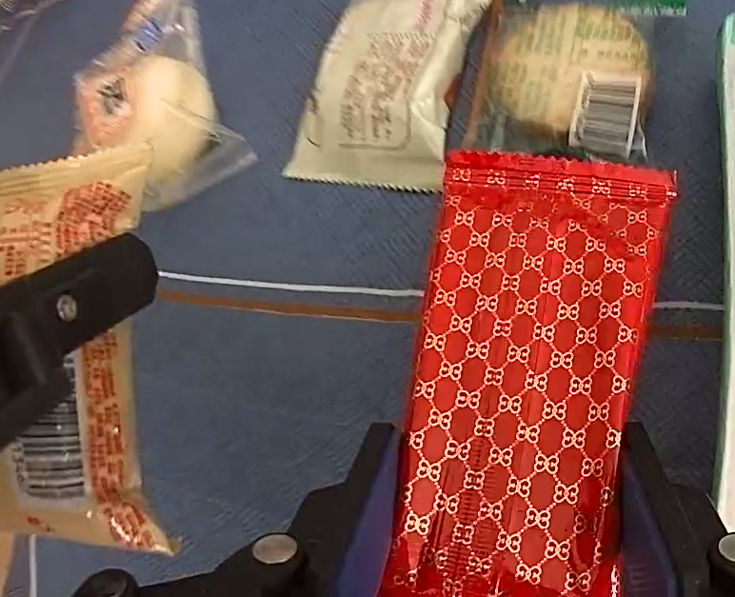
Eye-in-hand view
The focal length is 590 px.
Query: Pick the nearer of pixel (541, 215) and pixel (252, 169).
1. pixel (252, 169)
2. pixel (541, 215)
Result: 2. pixel (541, 215)
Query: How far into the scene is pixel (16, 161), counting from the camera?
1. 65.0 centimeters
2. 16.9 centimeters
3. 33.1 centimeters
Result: 3. 33.1 centimeters
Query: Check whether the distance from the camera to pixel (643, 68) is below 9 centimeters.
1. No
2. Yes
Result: 1. No
